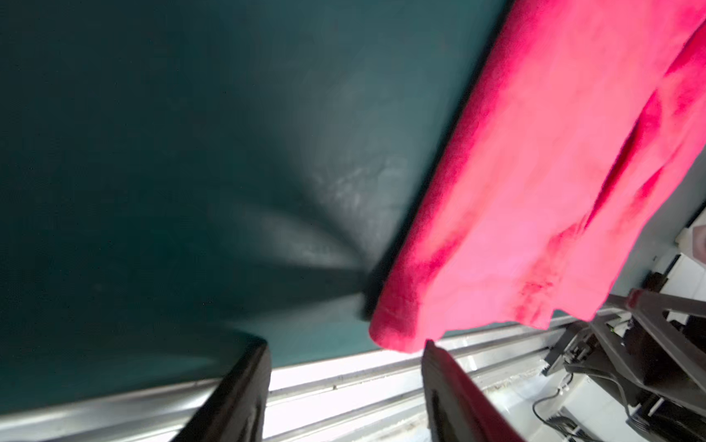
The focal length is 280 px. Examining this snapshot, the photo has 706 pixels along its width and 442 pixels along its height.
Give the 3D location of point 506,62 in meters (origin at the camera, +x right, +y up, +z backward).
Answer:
(0.044, 0.043, -0.079)

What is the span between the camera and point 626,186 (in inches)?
6.52

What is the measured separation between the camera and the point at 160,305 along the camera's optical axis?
7.0 cm

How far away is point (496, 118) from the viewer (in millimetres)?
85

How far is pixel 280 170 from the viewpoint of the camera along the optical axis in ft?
0.22

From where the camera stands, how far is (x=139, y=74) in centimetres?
4.7

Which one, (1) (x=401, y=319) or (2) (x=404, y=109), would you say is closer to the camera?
(2) (x=404, y=109)

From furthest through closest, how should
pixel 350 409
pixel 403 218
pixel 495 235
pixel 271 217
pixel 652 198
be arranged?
pixel 652 198
pixel 350 409
pixel 495 235
pixel 403 218
pixel 271 217

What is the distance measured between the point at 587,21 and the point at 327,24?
3.39 inches

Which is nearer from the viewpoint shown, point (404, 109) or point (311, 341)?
point (404, 109)

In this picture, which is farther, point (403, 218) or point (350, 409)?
point (350, 409)

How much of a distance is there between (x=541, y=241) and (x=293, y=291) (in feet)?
0.43

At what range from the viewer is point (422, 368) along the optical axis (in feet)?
0.31

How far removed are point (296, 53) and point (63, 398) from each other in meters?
0.10

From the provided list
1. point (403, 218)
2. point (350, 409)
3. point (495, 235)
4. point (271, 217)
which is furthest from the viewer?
point (350, 409)

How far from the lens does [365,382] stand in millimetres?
134

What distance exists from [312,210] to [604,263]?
0.24 meters

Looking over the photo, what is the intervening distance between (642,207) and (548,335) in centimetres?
12.5

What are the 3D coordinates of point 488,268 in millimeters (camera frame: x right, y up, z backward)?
(63, -20, -131)

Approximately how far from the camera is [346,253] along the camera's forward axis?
0.293ft

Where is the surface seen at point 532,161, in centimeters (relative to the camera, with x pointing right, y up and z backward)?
(6.8, 2.1, -10.5)

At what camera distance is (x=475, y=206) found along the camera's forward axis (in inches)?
3.92

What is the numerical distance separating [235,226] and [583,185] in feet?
0.52
